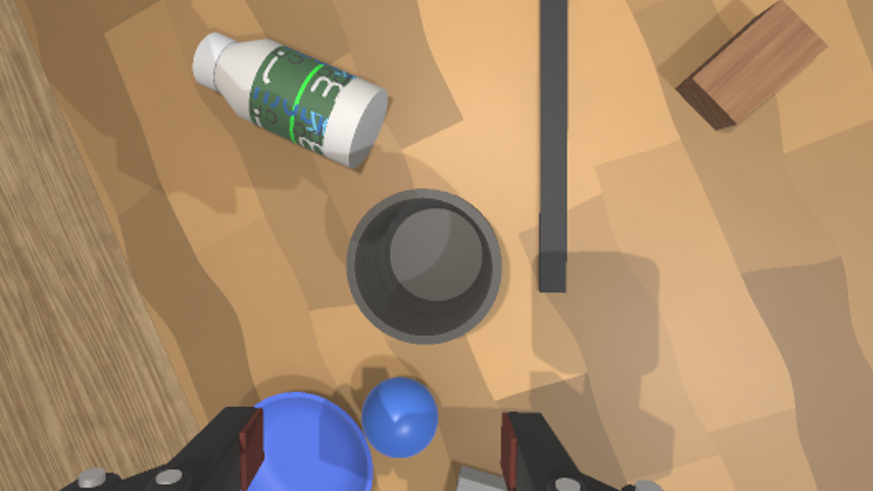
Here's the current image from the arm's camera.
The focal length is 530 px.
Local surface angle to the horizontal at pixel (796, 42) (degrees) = 0
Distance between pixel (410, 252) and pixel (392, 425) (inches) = 3.7
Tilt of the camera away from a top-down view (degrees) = 8
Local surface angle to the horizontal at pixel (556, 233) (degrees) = 0
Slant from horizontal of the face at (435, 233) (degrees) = 0
